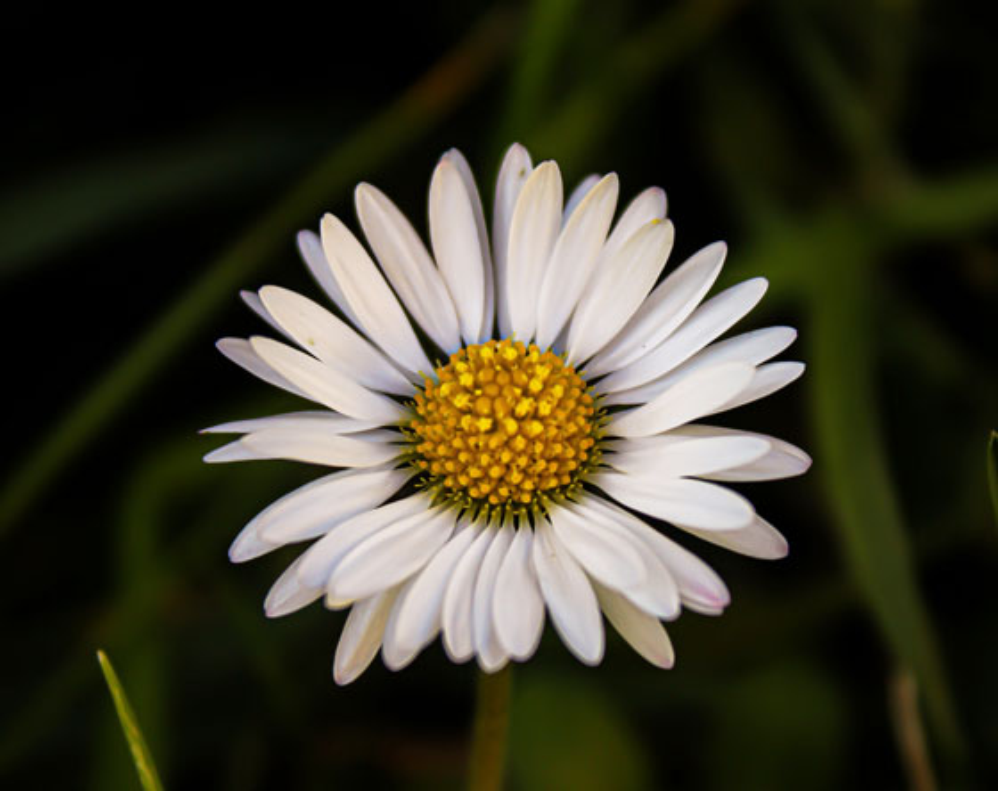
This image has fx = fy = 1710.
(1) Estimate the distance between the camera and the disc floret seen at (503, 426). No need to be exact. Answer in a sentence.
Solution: In this image, the depth of the disc floret seen at (503, 426) is roughly 69 mm.
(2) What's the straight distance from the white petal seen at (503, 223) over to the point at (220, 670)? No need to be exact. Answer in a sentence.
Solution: Taking depth into account, the white petal seen at (503, 223) and the point at (220, 670) are 36 mm apart.
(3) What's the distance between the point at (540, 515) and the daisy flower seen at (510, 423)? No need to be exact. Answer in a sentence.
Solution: Measured in 3D, the distance from the point at (540, 515) to the daisy flower seen at (510, 423) is 5 mm.
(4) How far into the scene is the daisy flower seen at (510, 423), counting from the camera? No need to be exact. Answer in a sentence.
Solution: The photo places the daisy flower seen at (510, 423) at a depth of 68 mm.
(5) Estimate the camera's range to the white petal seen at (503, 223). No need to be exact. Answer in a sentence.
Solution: The photo places the white petal seen at (503, 223) at a depth of 68 mm.
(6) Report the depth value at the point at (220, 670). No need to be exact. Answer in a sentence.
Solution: Relative to the camera, the point at (220, 670) sits at a depth of 92 mm.
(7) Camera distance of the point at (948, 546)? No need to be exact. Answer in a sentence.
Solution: The distance between the lens and the point at (948, 546) is 90 mm.
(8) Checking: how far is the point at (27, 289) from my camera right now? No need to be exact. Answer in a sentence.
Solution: In camera coordinates, the point at (27, 289) has a depth of 100 mm.
